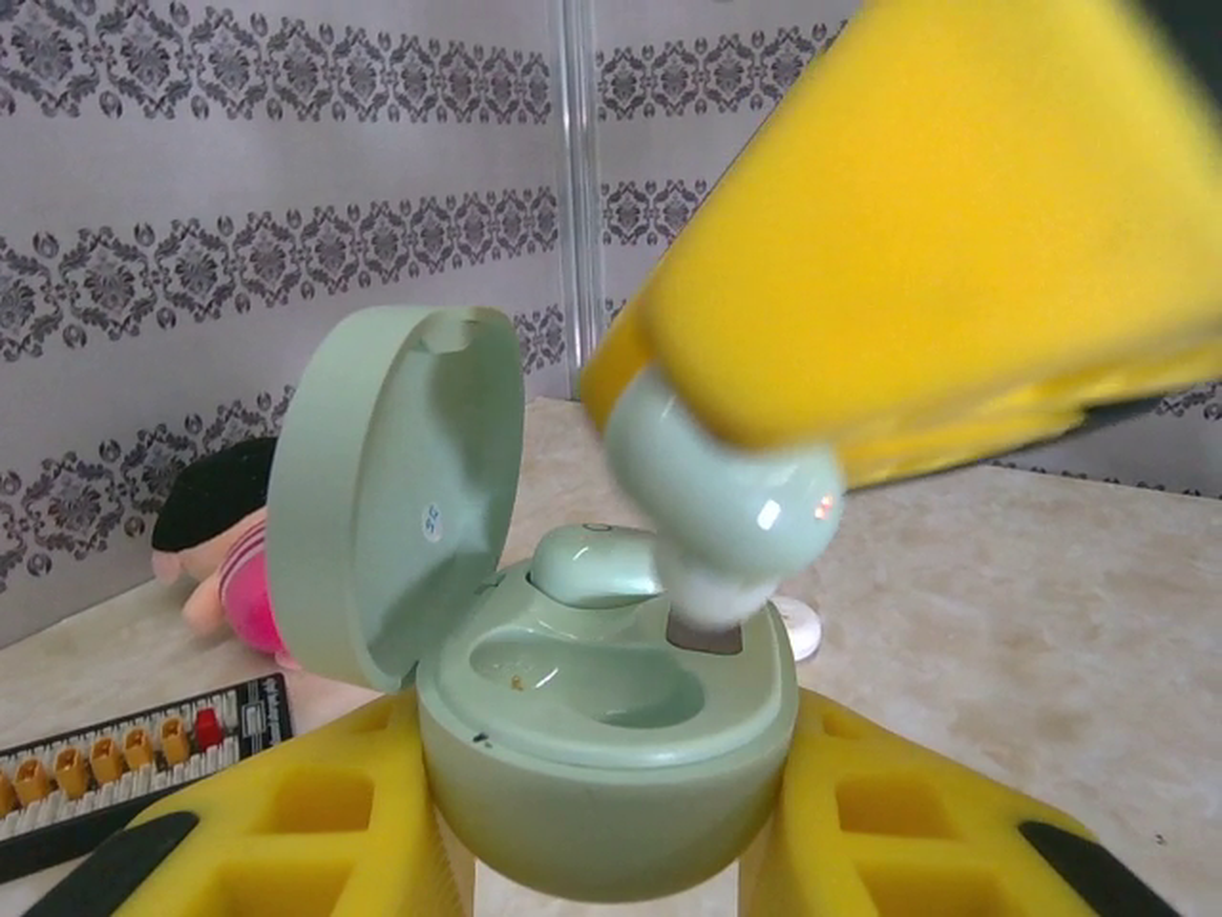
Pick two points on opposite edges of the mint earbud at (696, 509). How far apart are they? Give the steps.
Actual size ≈ 1.8 cm
Edges: (614, 474), (812, 559)
Size in pixels = √((812 − 614)² + (559 − 474)²) = 215 px
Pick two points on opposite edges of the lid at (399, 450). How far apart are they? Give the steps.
Actual size ≈ 3.6 cm
Edges: (353, 683), (428, 307)
Size in pixels = √((428 − 353)² + (683 − 307)²) = 383 px
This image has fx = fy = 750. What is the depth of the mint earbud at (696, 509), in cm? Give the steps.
Depth = focal length × actual size ÷ size in pixels = 750 × 1.8 ÷ 215 = 6.3 cm
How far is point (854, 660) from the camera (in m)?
0.414
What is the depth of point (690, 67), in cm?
76.0
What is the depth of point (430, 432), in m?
0.095
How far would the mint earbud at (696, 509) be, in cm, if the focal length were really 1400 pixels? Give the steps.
Depth = focal length × actual size ÷ size in pixels = 1400 × 1.8 ÷ 215 = 11.7 cm
